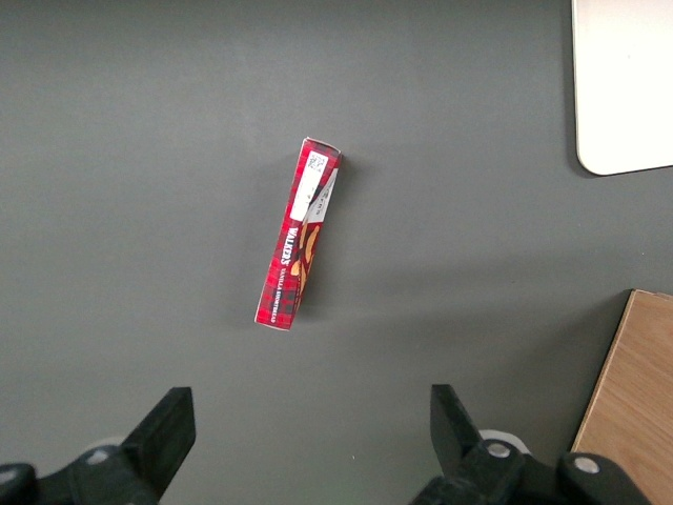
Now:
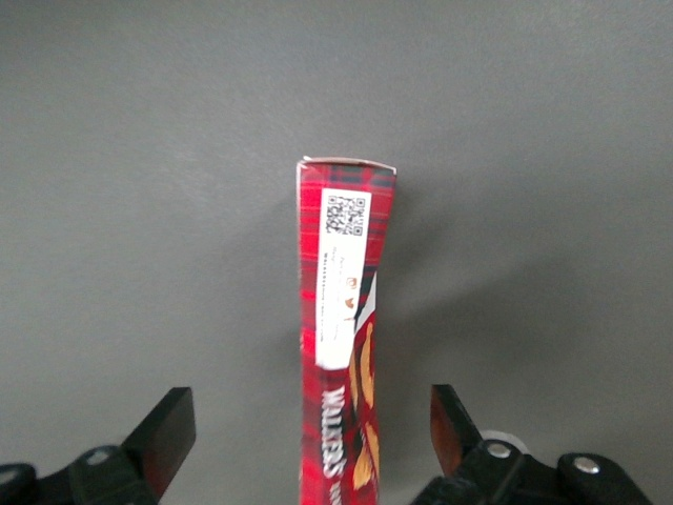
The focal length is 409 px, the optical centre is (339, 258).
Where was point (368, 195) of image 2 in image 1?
[327, 158]
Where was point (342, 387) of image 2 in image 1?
[297, 228]
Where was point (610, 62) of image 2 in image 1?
[463, 133]
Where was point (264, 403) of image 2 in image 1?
[253, 256]
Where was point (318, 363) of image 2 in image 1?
[290, 216]
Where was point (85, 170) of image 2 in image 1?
[197, 110]
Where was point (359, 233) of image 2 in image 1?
[319, 171]
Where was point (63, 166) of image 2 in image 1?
[186, 105]
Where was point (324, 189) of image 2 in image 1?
[311, 151]
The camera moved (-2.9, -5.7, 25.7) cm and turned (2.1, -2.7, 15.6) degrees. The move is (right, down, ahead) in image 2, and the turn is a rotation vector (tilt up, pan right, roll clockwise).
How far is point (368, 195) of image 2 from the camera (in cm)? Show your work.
In image 1: (327, 158)
Lens distortion: small
Corrected for the turn = (327, 158) rotated by (-2.1, 2.7, -15.6) degrees = (322, 178)
Parallax in x = 322 - 368 = -46 px
Pixels from centre = 322 - 339 = -17 px
Depth = (focal length * move right - pixels from centre * move ahead) / parallax = (409 * (-2.9) - (-17) * 25.7) / (-46) = (-1186.1 - (-436.9)) / (-46) = -749.2 / (-46) = 16.3 cm
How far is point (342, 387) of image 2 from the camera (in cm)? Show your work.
In image 1: (297, 228)
Lens distortion: small
Corrected for the turn = (297, 228) rotated by (-2.1, 2.7, -15.6) degrees = (312, 253)
Parallax in y = 253 - 387 = -134 px
Pixels from centre = 253 - 258 = -5 px
Depth = (focal length * move down - pixels from centre * move ahead) / parallax = (409 * (-5.7) - (-5) * 25.7) / (-134) = (-2331.3 - (-128.5)) / (-134) = -2202.8 / (-134) = 16.4 cm
